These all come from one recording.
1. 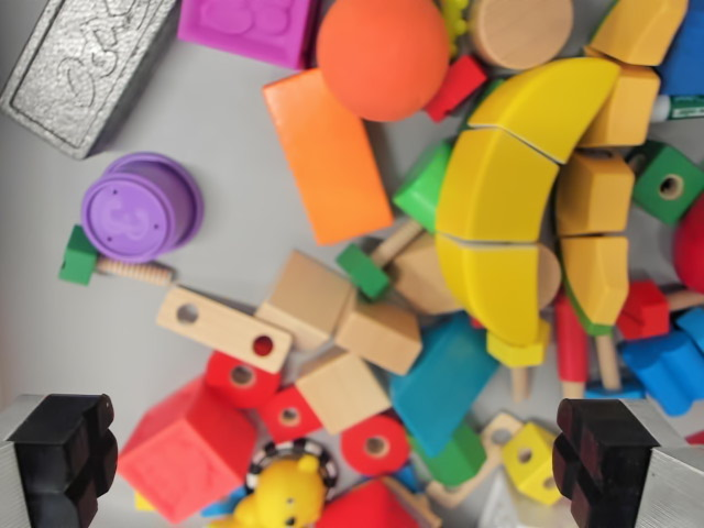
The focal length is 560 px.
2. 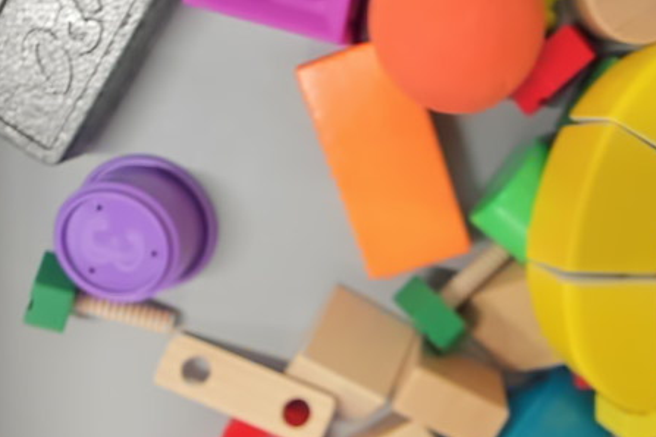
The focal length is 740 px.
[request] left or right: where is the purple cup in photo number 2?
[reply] left
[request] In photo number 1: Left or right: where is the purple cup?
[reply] left
